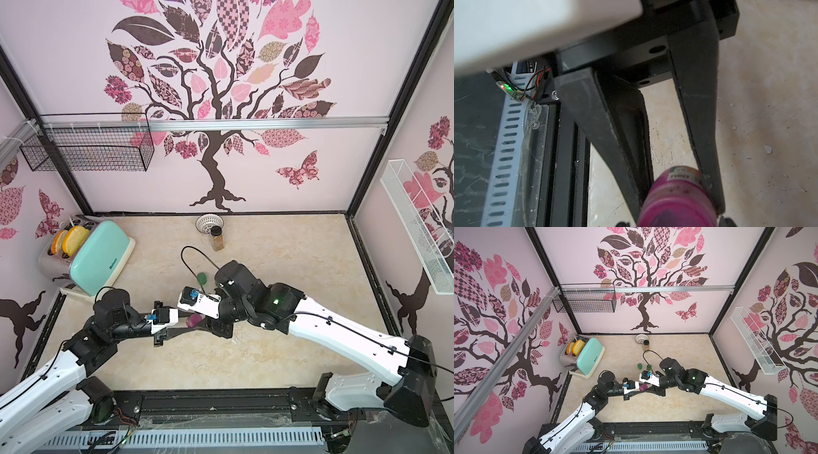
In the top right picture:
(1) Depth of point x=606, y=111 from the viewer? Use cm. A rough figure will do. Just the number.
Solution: 10
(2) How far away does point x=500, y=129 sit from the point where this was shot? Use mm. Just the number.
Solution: 383
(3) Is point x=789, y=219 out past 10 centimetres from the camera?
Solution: yep
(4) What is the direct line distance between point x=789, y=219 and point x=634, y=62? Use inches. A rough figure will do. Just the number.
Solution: 12
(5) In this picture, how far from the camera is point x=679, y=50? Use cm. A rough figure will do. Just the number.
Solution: 9
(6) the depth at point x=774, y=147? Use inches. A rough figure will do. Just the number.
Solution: 12
